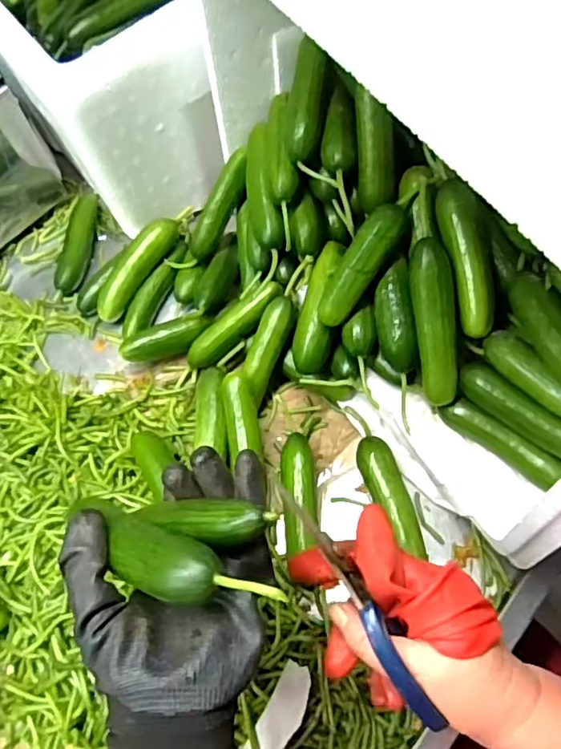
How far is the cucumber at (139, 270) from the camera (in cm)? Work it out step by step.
Endpoints: (178, 218), (102, 321)
Real size ≈ 12.7 cm
Size in pixels = sqrt((178 - 102)^2 + (321 - 218)^2) = 128 px
Focal length ≈ 560 px
Distance = focal length * real size / size in pixels = 560 * 12.7 / 128 = 55.6 cm
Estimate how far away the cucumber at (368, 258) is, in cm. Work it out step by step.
Endpoints: (400, 206), (319, 321)
Real size ≈ 11.1 cm
Size in pixels = sqrt((400 - 319)^2 + (321 - 206)^2) = 141 px
Distance = focal length * real size / size in pixels = 560 * 11.1 / 141 = 44.1 cm
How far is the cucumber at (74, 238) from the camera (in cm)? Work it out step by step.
Endpoints: (93, 193), (64, 295)
Real size ≈ 11.3 cm
Size in pixels = sqrt((93 - 64)^2 + (295 - 193)^2) = 106 px
Distance = focal length * real size / size in pixels = 560 * 11.3 / 106 = 59.7 cm
